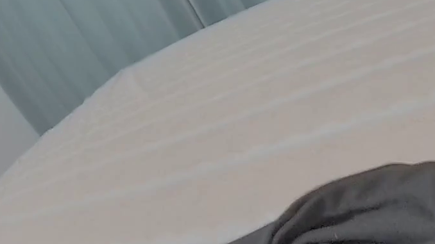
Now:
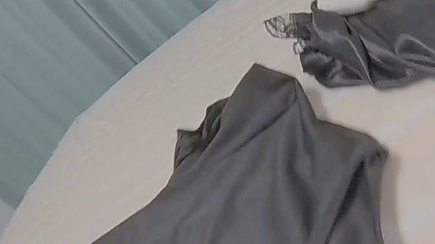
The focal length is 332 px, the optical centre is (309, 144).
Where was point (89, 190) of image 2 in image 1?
[77, 185]
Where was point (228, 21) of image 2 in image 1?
[327, 4]
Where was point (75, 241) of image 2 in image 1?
out of view
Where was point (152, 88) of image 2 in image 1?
[206, 63]
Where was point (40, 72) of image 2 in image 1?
[100, 10]
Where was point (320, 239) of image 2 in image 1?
out of view
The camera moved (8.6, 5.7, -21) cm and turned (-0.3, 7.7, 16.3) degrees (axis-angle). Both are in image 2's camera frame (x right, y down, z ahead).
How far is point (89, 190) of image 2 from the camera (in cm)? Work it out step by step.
Match in image 1: (77, 185)
Lens distortion: too large to triangulate
Depth ≈ 55.0 cm
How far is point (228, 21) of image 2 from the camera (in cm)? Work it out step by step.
Match in image 1: (327, 4)
Lens distortion: too large to triangulate
Depth ≈ 80.4 cm
